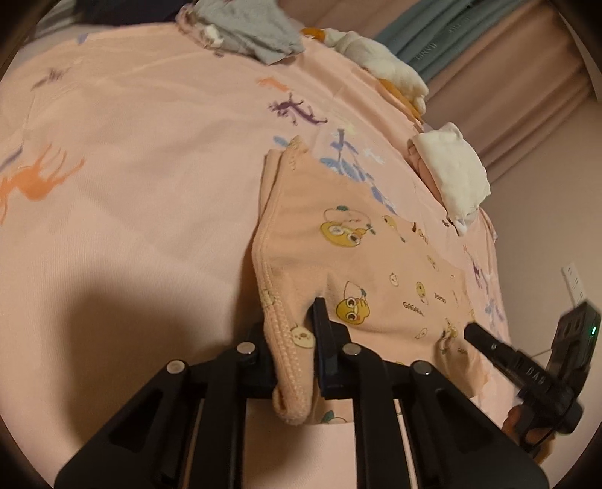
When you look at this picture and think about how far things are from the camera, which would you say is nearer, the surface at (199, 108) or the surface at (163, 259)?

the surface at (163, 259)

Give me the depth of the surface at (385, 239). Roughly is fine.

roughly 21 centimetres

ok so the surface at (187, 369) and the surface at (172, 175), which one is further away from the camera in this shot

the surface at (172, 175)

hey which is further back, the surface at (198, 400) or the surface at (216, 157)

the surface at (216, 157)

